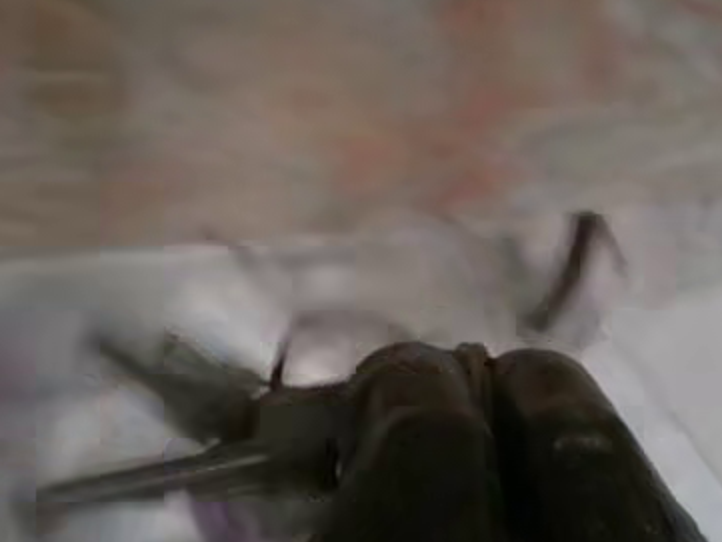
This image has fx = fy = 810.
lens-to-surface at x=273, y=65 distance (centimeters): 25
depth reading for the surface at x=235, y=321 (centimeters): 68
the surface at x=133, y=443 depth (from camera) (centimeters): 65
the surface at x=165, y=535 camera depth (centimeters): 64
the surface at x=235, y=321 to the surface at x=517, y=51 dist (centimeters): 46
